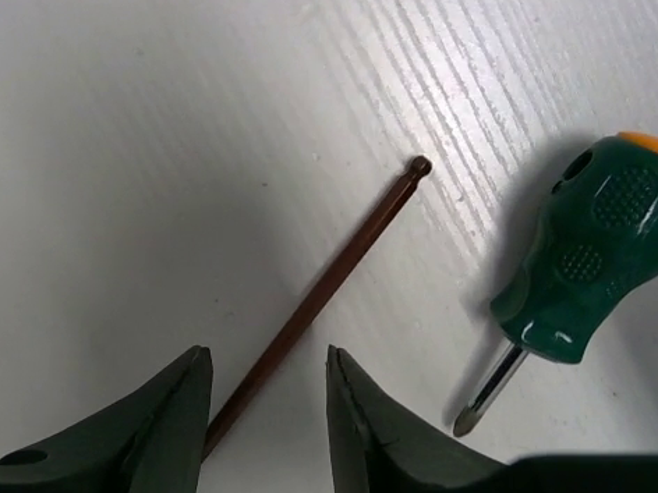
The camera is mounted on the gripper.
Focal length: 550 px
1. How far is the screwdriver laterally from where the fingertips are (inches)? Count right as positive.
3.4
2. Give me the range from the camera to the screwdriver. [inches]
5.1
